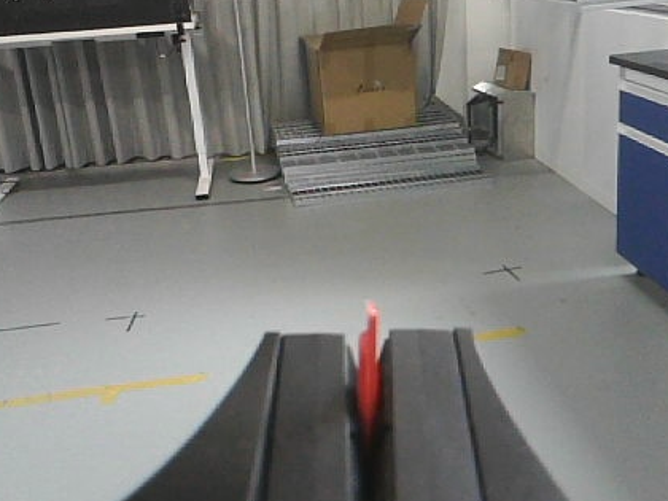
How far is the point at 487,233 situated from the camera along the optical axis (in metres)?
3.067

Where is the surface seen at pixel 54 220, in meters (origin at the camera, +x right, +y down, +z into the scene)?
(-1.251, -0.140, 3.592)

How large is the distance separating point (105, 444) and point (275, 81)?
9.078 feet

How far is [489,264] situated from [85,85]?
2456 mm

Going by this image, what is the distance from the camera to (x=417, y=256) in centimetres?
289.4

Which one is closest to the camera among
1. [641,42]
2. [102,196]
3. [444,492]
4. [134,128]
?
[444,492]

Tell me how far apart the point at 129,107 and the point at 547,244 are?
2402 mm

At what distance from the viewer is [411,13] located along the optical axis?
153.00 inches

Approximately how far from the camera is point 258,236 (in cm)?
320.9

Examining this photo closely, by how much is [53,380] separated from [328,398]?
7.659 feet

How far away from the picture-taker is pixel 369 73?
3.784 metres

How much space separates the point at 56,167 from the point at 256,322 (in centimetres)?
228.0

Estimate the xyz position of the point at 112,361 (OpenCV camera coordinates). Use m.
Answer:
(-0.640, 0.318, 2.342)

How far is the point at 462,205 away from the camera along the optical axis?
11.052 ft

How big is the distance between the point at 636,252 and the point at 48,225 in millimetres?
2458

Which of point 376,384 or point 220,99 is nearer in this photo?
point 376,384

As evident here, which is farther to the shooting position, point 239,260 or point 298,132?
point 298,132

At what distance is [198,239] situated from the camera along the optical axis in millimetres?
3240

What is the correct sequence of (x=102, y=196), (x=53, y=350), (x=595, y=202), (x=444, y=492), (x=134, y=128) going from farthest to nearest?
(x=134, y=128) → (x=102, y=196) → (x=595, y=202) → (x=53, y=350) → (x=444, y=492)

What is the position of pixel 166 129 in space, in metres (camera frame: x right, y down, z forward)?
(-0.912, -0.659, 4.268)

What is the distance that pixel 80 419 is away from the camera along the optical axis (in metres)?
2.081

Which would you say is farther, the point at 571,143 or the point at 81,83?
the point at 81,83

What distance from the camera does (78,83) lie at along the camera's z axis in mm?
4119
